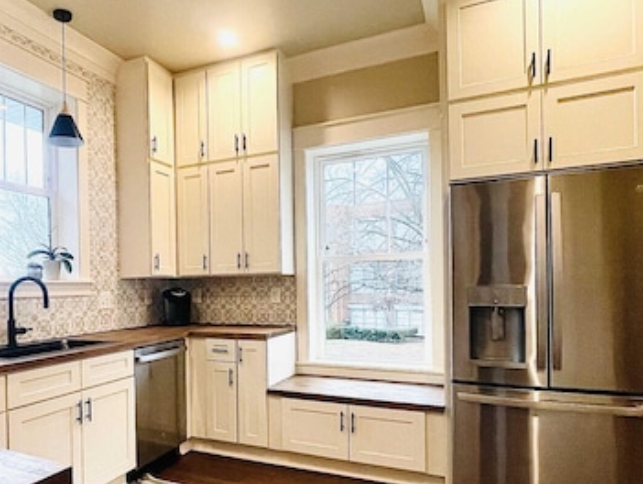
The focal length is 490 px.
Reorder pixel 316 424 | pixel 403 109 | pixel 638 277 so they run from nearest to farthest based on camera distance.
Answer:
pixel 638 277
pixel 316 424
pixel 403 109

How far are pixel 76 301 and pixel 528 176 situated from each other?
108 inches

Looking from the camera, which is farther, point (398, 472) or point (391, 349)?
point (391, 349)

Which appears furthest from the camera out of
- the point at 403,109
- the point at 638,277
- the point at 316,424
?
the point at 403,109

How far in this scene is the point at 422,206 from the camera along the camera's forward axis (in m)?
3.67

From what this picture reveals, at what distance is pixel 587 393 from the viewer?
2.58 meters

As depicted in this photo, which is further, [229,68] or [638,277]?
[229,68]

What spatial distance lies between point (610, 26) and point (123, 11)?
8.43 feet

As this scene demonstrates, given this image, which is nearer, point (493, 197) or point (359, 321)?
point (493, 197)

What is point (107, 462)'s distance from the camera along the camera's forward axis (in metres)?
2.42

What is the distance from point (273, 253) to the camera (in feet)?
11.5

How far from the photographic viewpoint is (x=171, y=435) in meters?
3.03

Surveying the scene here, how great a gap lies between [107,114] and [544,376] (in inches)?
126

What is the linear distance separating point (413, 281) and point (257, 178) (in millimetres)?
1326

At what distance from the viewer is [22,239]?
9.26 ft

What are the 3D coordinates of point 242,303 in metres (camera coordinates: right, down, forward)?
(-0.66, 0.51, 3.90)

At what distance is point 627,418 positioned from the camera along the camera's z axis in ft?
8.29

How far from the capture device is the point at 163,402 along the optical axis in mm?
2971

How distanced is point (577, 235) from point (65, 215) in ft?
9.74

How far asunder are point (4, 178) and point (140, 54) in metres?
1.35

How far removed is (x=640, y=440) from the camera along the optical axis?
2.51 meters

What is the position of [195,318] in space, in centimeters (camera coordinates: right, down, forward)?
(-109, 65, 399)

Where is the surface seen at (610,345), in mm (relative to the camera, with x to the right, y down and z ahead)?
(1311, 504, 2572)
